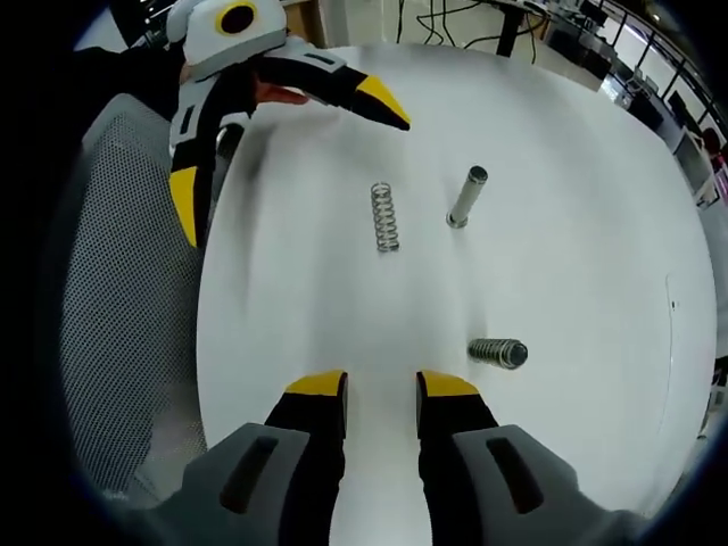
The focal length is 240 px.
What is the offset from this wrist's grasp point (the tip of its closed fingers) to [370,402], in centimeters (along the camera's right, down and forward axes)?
(-0.6, 2.8, 1.5)

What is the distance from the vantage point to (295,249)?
0.575 feet

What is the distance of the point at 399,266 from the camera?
167mm

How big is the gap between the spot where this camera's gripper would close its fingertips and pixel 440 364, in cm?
4.5

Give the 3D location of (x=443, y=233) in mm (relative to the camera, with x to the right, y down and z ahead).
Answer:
(51, -24, 172)

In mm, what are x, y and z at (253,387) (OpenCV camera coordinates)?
(-89, 90, 146)

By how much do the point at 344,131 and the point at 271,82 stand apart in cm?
9.1

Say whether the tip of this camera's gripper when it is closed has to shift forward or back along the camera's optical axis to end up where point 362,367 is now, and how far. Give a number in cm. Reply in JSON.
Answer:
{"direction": "forward", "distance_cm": 2.2}

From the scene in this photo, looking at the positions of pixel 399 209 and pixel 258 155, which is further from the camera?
pixel 258 155

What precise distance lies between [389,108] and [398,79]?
0.17 metres

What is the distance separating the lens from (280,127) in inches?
8.71

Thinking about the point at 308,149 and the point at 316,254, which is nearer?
the point at 316,254

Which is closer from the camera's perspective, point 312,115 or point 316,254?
point 316,254

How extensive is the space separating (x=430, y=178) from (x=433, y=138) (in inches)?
2.04

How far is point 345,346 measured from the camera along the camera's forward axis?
153 mm

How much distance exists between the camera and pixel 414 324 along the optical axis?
0.15m

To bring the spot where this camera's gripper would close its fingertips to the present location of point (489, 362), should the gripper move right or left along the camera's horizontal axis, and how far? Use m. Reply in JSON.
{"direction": "right", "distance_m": 0.062}

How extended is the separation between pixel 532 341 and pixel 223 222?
0.28 metres

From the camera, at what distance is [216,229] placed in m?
0.19

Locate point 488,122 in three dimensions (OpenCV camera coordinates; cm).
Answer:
(12.7, -15.9, 20.9)

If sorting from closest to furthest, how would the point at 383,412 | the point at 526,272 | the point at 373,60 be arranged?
the point at 383,412 → the point at 526,272 → the point at 373,60

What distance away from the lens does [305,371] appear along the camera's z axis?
0.487 feet

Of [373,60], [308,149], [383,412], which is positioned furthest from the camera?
[373,60]

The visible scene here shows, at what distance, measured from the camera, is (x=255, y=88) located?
0.15 metres

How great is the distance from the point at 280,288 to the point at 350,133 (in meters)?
0.16

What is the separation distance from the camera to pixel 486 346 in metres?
0.12

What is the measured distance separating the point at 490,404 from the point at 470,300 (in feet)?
0.25
